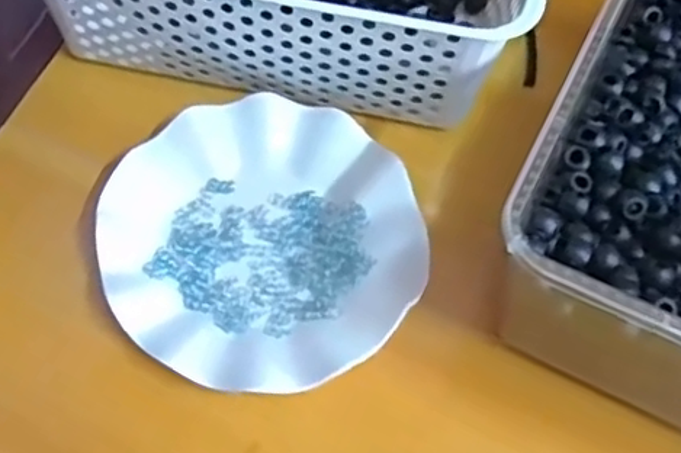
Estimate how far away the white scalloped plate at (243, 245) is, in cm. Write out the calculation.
Edge pixels: (94, 247), (430, 249)
Physical span ≈ 19.9 cm
Span in the image = sqrt((430 - 94)^2 + (249 - 247)^2) = 336 px
Focal length ≈ 820 px
Depth = focal length * physical span / span in the image = 820 * 19.9 / 336 = 48.6 cm
